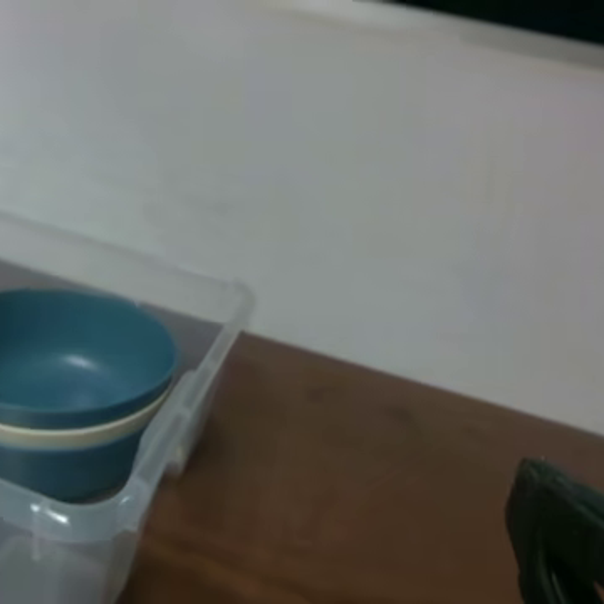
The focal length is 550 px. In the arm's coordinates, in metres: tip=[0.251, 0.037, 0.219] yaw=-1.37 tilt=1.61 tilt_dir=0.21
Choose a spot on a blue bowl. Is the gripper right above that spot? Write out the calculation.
Blue bowl: at (47, 354)
Going straight down, the gripper lands: below the image
Gap right in the image: about -0.135 m
Gap up in the image: about 0.313 m
Image right, in the arm's axes = (cos(yaw), sin(yaw)) = (cos(-1.37), sin(-1.37)) = (0.199, -0.980)
Image up, in the arm's axes = (-sin(yaw), cos(yaw)) = (0.980, 0.199)
Move = gap right * image right + gap up * image up = -0.135 * (0.199, -0.980) + 0.313 * (0.980, 0.199) = (0.280, 0.195) m
New position = tip + move = (0.251, 0.037) + (0.280, 0.195) = (0.531, 0.232) m
Distance to move = sqrt(0.280^2 + 0.195^2) = 0.341 m
Lined up (within 0.02 m)? 0.341 >= 0.02, so no
